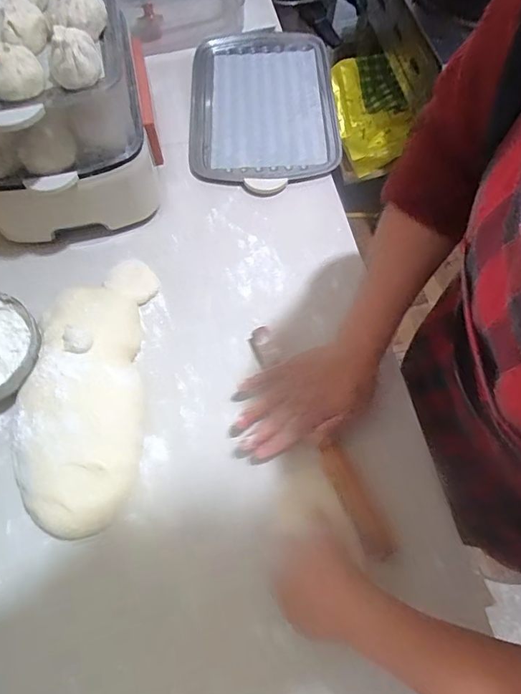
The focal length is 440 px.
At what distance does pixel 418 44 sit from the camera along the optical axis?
4.342 feet

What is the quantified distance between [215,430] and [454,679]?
0.307 metres

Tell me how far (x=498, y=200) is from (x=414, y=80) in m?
1.371

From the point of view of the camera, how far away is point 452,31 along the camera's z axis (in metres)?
1.322

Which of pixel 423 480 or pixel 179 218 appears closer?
pixel 423 480

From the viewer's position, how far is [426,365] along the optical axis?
61.4 centimetres

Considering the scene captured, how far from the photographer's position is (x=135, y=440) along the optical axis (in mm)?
484

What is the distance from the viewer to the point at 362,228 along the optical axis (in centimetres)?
164.2

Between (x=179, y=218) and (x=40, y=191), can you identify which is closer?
(x=40, y=191)

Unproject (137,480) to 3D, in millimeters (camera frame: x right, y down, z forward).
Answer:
(-134, 145, 466)

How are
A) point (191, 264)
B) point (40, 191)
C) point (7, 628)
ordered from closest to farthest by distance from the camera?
point (7, 628) < point (40, 191) < point (191, 264)

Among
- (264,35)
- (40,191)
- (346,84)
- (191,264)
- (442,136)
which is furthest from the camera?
(346,84)

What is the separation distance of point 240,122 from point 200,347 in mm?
424

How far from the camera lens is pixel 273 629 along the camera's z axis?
1.446ft

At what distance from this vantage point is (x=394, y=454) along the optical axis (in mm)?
493

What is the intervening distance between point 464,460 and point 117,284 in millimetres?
503

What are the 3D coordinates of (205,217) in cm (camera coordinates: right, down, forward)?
(-8.4, -19.3, 64.4)

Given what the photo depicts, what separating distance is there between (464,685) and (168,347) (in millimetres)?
413

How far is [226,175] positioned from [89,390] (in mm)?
400

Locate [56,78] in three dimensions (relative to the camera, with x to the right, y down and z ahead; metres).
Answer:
(-0.222, -0.291, 0.458)

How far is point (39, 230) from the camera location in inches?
23.17

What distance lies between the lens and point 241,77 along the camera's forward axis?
78.9 cm

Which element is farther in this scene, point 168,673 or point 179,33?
point 179,33
